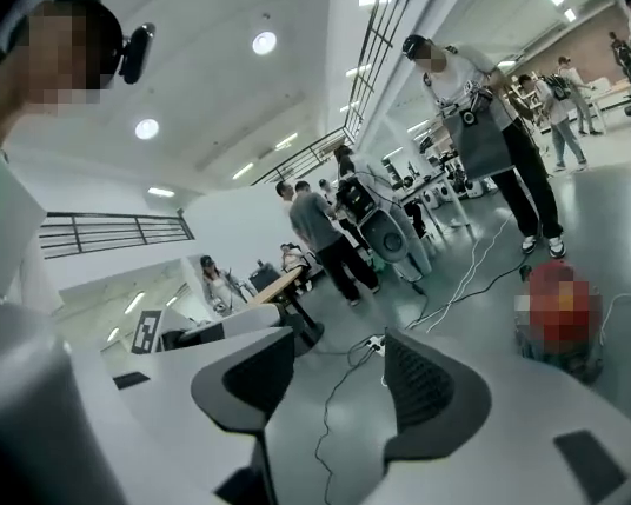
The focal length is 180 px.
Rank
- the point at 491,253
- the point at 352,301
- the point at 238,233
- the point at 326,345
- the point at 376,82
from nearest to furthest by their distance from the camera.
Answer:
the point at 491,253 → the point at 326,345 → the point at 352,301 → the point at 376,82 → the point at 238,233

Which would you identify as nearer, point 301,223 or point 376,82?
point 301,223

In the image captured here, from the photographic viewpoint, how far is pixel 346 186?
59.33 inches

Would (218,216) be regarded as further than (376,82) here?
Yes

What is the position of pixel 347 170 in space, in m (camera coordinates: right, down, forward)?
(0.291, -0.766, 1.528)

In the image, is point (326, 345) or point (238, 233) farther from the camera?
point (238, 233)

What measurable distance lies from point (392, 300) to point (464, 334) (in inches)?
34.30

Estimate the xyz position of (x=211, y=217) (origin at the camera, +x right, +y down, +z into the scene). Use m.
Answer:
(-2.830, -0.917, 4.466)

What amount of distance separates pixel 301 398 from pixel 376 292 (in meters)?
1.38

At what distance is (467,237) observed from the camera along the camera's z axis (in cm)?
160.0

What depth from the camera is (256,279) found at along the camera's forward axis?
4044 millimetres

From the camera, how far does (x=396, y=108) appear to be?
9.880ft

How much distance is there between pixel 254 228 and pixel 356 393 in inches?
163.08

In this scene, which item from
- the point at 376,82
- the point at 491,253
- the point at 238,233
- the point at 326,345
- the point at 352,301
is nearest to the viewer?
the point at 491,253

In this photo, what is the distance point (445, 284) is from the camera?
1307mm

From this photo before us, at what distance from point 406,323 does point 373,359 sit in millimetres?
391

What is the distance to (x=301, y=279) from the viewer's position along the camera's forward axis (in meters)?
4.27

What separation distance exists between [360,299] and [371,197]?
130.0 cm

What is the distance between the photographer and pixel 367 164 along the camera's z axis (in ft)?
4.78

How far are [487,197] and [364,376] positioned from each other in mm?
2998

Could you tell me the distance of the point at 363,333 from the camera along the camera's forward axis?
1.53 metres

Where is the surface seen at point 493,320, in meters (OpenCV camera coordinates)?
(1.028, 0.426, 0.714)

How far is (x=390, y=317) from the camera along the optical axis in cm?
148.2
